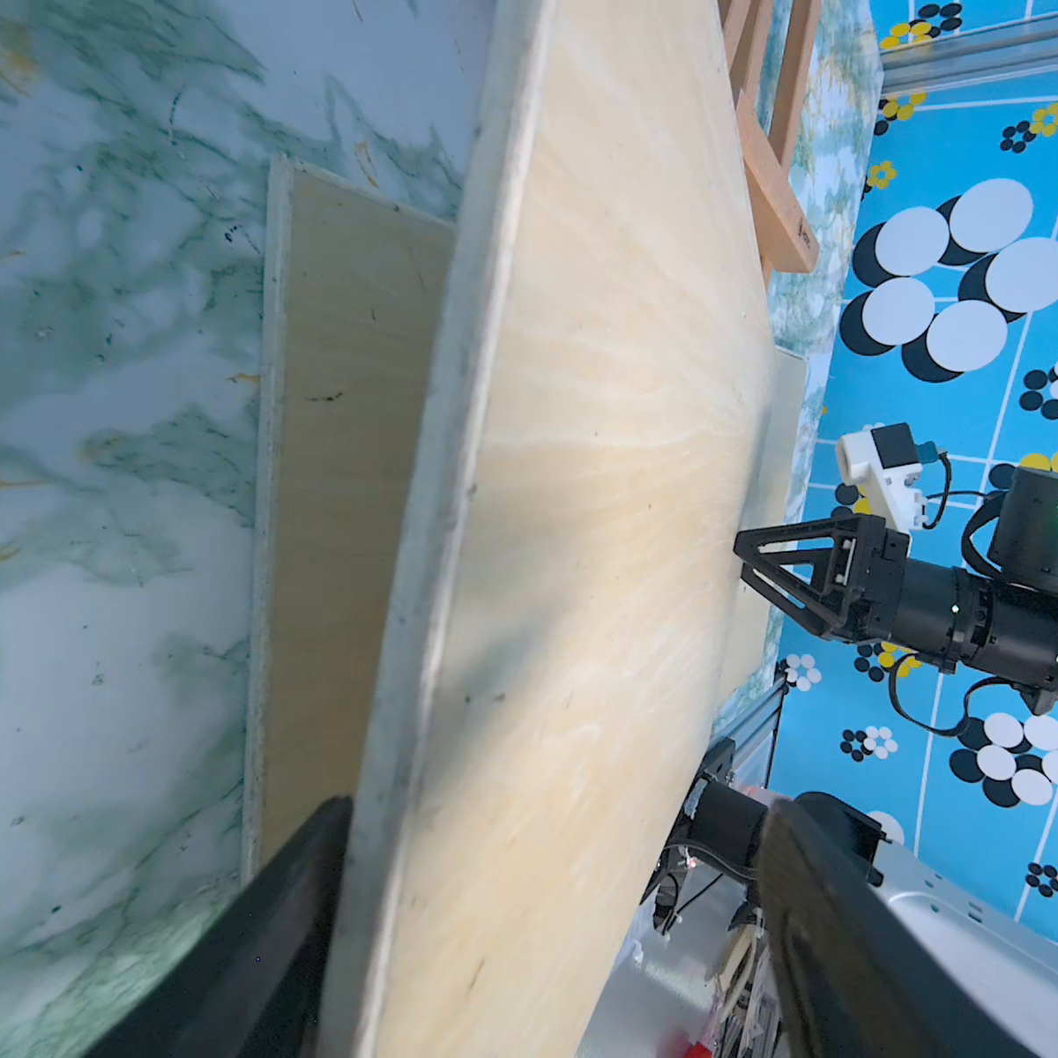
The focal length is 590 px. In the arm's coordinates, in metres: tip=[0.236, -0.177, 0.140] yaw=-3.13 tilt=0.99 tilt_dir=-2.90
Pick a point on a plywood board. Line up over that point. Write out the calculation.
Plywood board: at (563, 597)
Where the gripper would land: (497, 804)
Error right in the picture ≈ 0.024 m
Error up in the picture ≈ 0.027 m
Picture right, in the arm's axes = (cos(yaw), sin(yaw)) = (cos(-3.13), sin(-3.13)) = (-1.000, -0.012)
Picture up, in the arm's axes = (-sin(yaw), cos(yaw)) = (0.012, -1.000)
Move = error right × picture right + error up × picture up = 0.024 × (-1.000, -0.012) + 0.027 × (0.012, -1.000) = (-0.024, -0.027) m
New position = tip + move = (0.236, -0.177) + (-0.024, -0.027) = (0.212, -0.204) m
Length of the move = √((-0.024)² + (-0.027)²) = 0.036 m
Lined up already (within 0.02 m)? 0.036 ≥ 0.02, so no
